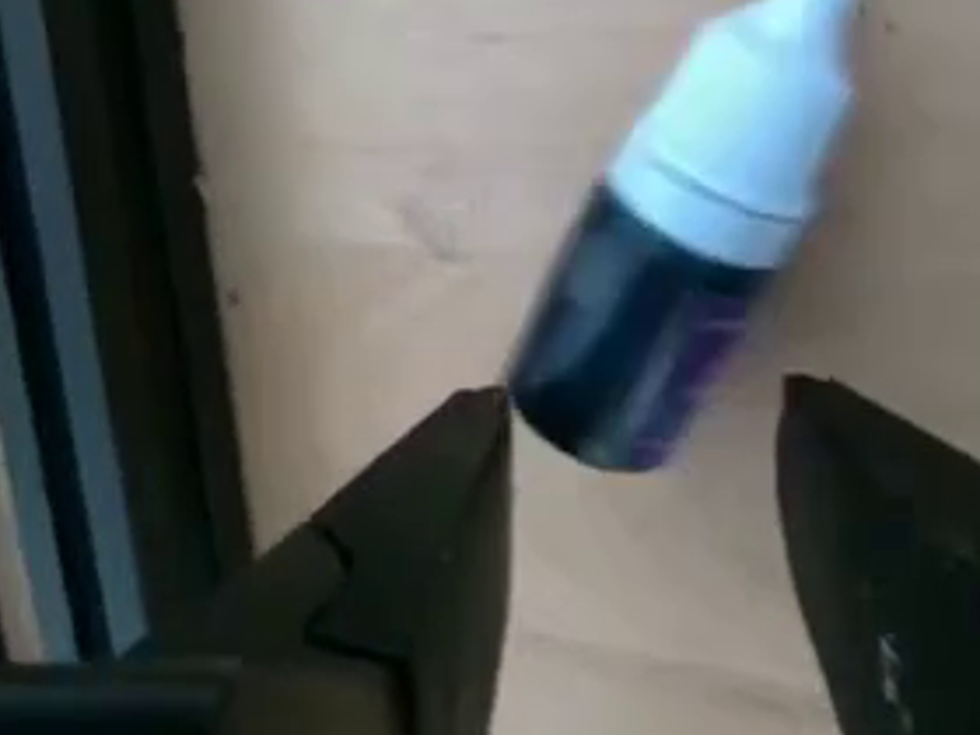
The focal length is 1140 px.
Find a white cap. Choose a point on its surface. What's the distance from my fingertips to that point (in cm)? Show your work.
Where the fingertips would meet: pixel (636, 410), depth ≈ 11.0 cm
White cap: pixel (719, 162), depth ≈ 9.3 cm
Forward = object depth − fingertip depth = 9.3 − 11.0 = -1.7 cm
Right of the fingertips ≈ 0.5 cm
Down from the fingertips ≈ -2.3 cm
Total distance = √(forward² + right² + down²) = √((-1.7)² + 0.5² + (-2.3)²) = 2.9 cm
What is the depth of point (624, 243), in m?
0.097
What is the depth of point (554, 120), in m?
0.117
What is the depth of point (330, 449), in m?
0.141
